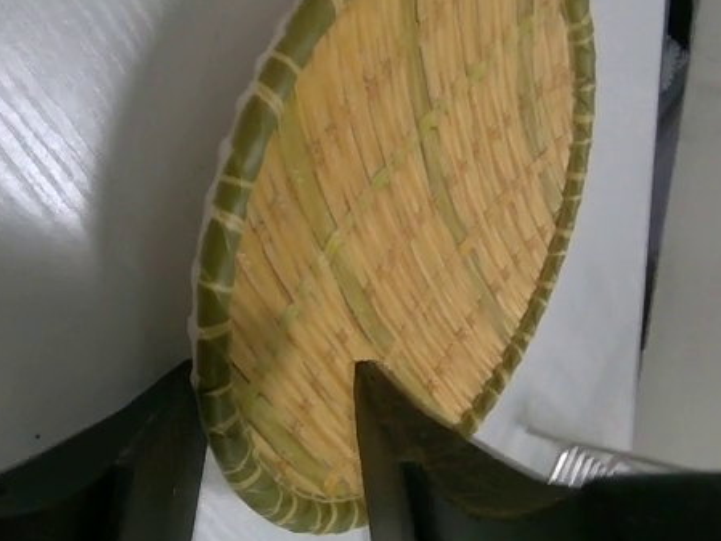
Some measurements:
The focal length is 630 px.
How far away from the viewer does the surface at (127, 26) sit? Answer in centimetres. Round it. Tell me briefly.
Answer: 11 cm, roughly.
what depth is the surface at (87, 500) at
Answer in centimetres. Round it. Tell me briefly.
Answer: The depth is 6 cm.
Are the camera and the surface at (715, 222) separated by more than 30 cm?
Answer: Yep.
What depth would a depth sensor at the camera report for the surface at (230, 387)? Answer in centimetres. Round it. Tell me briefly.
Answer: About 12 cm.
How far off is the surface at (81, 439) from whoever took this picture? Answer in centimetres. Round it. Tell me briefly.
Answer: I'd say 9 cm.
What's the distance to the surface at (452, 464) from the camera position? Answer in centimetres. Round it. Tell me briefly.
Answer: It's about 8 cm away.
How far does the surface at (604, 384) lie from the point of view of this shot? Answer in centimetres. Round it. Tell me briefly.
Answer: Roughly 49 cm.
